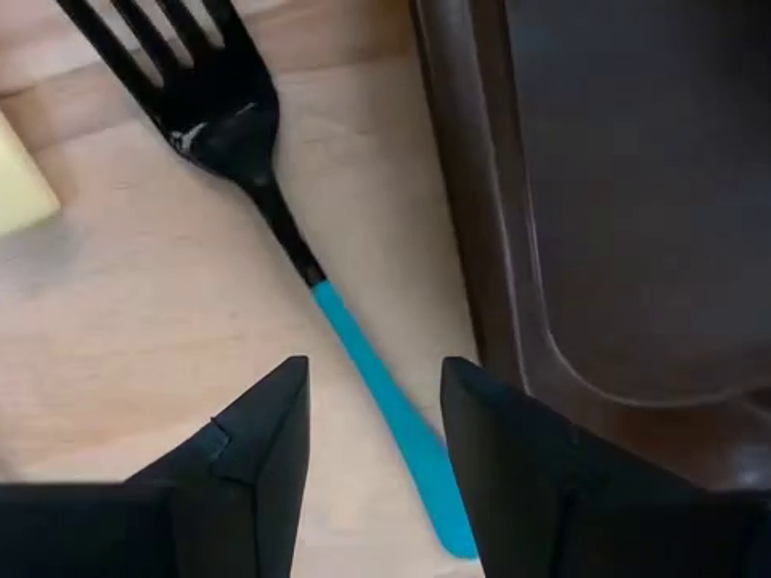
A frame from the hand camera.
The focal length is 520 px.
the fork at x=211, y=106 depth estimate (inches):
4
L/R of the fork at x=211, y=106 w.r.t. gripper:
left
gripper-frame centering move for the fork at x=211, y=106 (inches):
left: 1, up: 2
